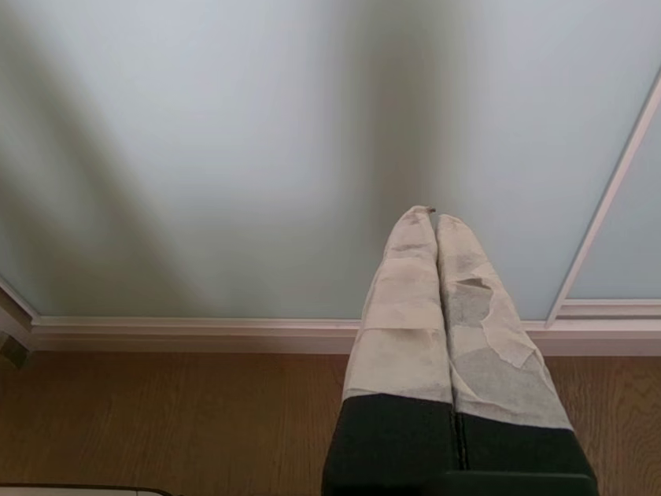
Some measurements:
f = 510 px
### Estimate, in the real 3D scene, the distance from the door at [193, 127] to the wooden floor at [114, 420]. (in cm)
51.8

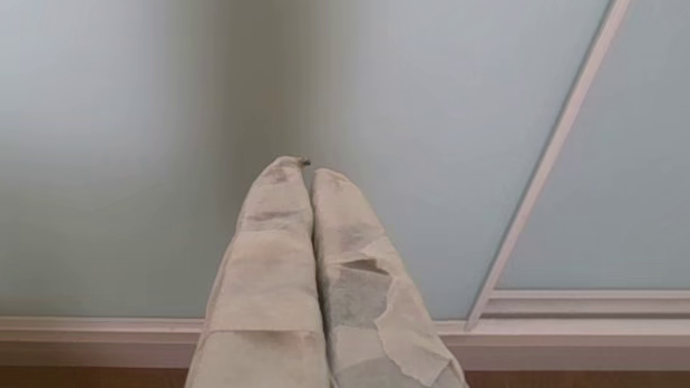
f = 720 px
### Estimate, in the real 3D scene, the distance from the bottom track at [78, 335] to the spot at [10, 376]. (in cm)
10.5

